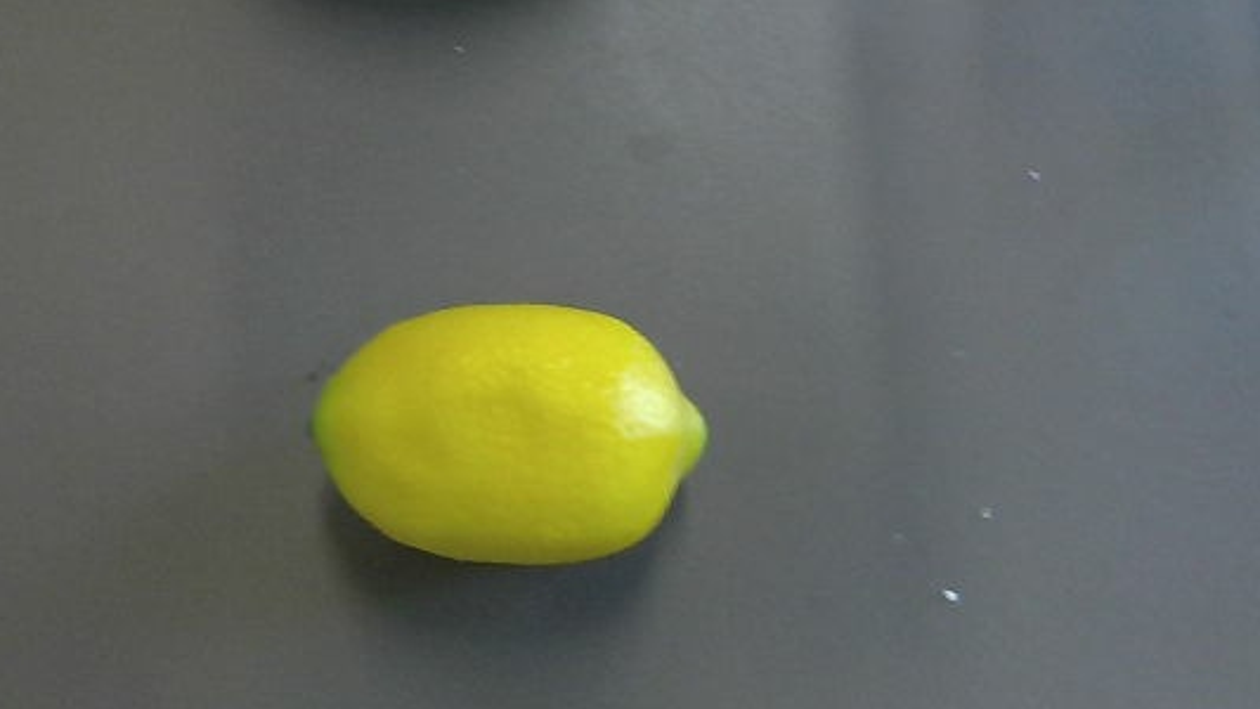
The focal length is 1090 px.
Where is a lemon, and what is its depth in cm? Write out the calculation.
Position in the image: (495, 433)
Edges: (315, 434), (705, 434)
Apparent size = 705 - 315 = 390 px
Actual size ≈ 9.2 cm
Distance = focal length * actual size / apparent size = 1090 * 9.2 / 390 = 25.7 cm
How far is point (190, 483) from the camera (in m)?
0.29
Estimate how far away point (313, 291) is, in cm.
30.3
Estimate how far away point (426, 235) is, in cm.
30.7
